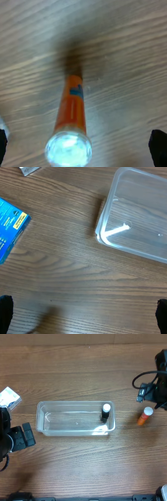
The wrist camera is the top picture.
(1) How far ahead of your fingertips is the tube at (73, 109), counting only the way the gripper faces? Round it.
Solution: Around 2 inches to go.
